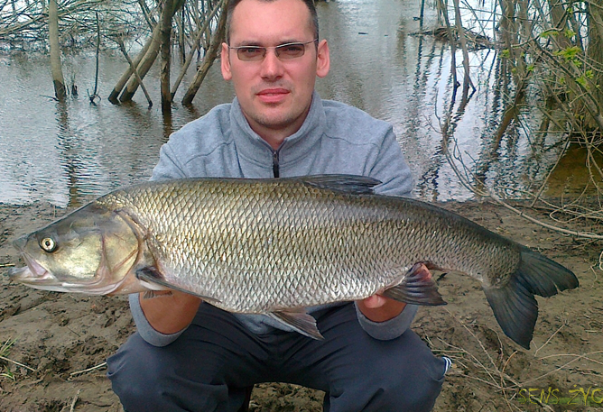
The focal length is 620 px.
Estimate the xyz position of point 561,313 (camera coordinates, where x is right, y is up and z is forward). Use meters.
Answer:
(1.35, -0.56, 3.25)

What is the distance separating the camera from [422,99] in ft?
29.1

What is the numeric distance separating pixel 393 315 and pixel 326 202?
0.47m

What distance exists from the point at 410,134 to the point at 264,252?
17.9 ft

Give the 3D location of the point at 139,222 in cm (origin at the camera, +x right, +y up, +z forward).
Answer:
(-52, -5, 197)

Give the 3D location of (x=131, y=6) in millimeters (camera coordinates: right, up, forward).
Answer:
(-3753, 4401, 13421)

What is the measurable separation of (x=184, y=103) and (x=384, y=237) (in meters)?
6.82

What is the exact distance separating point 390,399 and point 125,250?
3.35ft

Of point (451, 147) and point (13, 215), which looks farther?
point (451, 147)

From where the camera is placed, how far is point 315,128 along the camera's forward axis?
2.48 metres

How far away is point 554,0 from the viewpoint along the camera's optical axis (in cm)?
563

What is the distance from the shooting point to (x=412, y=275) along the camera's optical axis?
210 cm

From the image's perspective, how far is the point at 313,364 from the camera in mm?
2293

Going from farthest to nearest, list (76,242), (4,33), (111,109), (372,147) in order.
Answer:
(4,33) → (111,109) → (372,147) → (76,242)

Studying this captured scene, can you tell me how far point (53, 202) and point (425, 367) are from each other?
3832 millimetres

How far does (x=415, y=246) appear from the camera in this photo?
2.09 m

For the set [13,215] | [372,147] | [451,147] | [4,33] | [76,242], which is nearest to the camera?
[76,242]

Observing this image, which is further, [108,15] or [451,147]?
[108,15]

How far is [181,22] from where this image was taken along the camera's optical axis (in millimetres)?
9964

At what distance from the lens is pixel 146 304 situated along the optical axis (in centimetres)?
208

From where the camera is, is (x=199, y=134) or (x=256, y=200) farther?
(x=199, y=134)

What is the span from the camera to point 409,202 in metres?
2.12

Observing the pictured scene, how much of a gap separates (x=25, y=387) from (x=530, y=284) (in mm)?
2073
